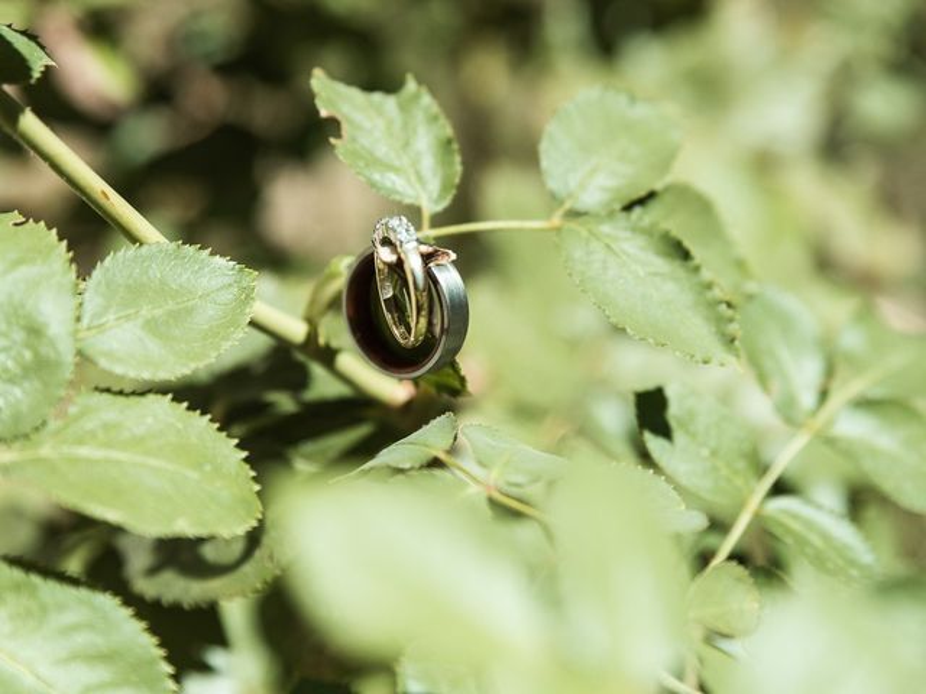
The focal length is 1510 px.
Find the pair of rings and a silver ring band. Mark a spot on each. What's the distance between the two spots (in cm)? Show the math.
Pair of rings: at (405, 302), depth ≈ 26.5 cm
Silver ring band: at (379, 330), depth ≈ 27.7 cm
Offset in the image plane ≈ 0.7 cm
Depth offset = 27.7 − 26.5 = 1.2 cm
Total distance = √(offset in the image plane² + depth offset²) = √(0.7² + 1.2²) = 1.4 cm
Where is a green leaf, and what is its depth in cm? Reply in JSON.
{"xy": [408, 571], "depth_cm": 18.5}
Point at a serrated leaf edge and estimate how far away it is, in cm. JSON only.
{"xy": [191, 365], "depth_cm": 24.7}
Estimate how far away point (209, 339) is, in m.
0.25
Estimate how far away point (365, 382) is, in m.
0.30
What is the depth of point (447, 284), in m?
0.26
